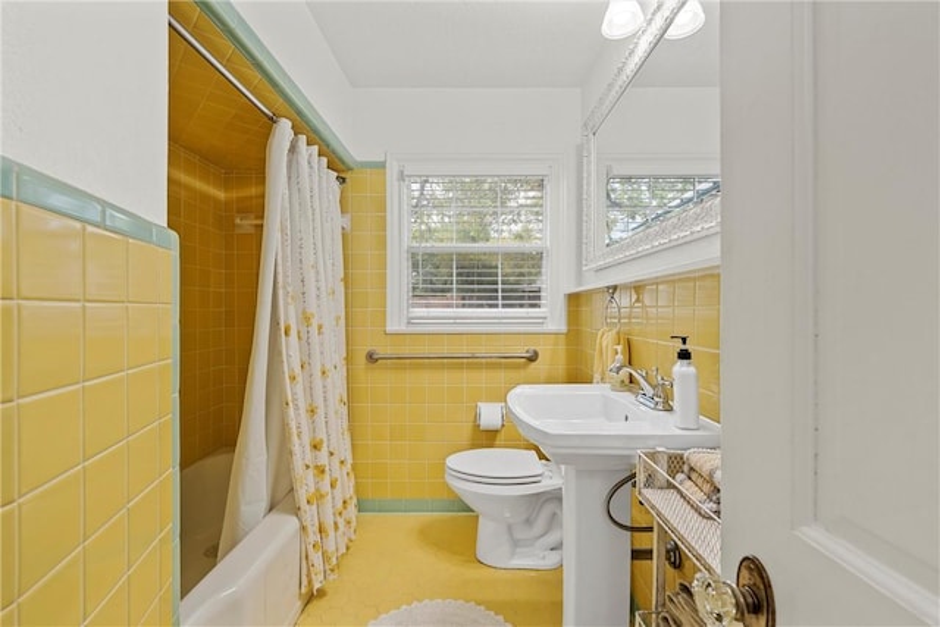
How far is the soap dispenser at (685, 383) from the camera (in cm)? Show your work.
Opposite edges: (683, 335), (687, 430)
Actual size ≈ 24.1 cm
Size in pixels = √((687 - 683)² + (430 - 335)²) = 95 px
Focal length ≈ 470 px
Distance from the camera = focal length · actual size / size in pixels = 470 · 24.1 / 95 = 119.2 cm
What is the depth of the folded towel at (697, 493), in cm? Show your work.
Opposite edges: (677, 473), (719, 515)
Actual size ≈ 11.1 cm
Size in pixels = √((719 - 677)² + (515 - 473)²) = 59 px
Distance from the camera = focal length · actual size / size in pixels = 470 · 11.1 / 59 = 88.4 cm
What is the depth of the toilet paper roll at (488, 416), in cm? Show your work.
Opposite edges: (475, 417), (504, 417)
Actual size ≈ 15.2 cm
Size in pixels = 504 - 475 = 29 px
Distance from the camera = focal length · actual size / size in pixels = 470 · 15.2 / 29 = 246.3 cm
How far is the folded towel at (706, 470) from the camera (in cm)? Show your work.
Opposite edges: (716, 449), (716, 487)
Actual size ≈ 7.4 cm
Size in pixels = 487 - 449 = 38 px
Distance from the camera = focal length · actual size / size in pixels = 470 · 7.4 / 38 = 91.5 cm
